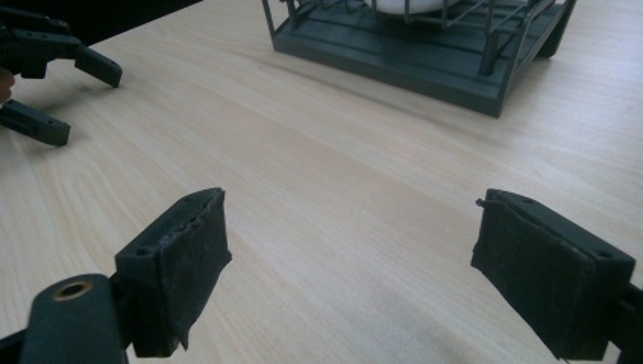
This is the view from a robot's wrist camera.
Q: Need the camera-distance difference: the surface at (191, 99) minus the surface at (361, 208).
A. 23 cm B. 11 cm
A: B.
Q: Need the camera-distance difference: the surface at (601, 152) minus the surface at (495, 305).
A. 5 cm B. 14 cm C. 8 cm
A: A.
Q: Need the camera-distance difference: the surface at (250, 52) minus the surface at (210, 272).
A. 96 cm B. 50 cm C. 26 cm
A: C.
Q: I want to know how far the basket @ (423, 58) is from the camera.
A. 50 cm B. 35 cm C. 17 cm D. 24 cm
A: D.
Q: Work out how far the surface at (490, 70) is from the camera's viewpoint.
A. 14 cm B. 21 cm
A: B.
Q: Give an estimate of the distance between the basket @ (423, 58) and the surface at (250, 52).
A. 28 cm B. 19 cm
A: B.
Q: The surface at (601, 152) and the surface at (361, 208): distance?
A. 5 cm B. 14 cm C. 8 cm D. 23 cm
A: B.
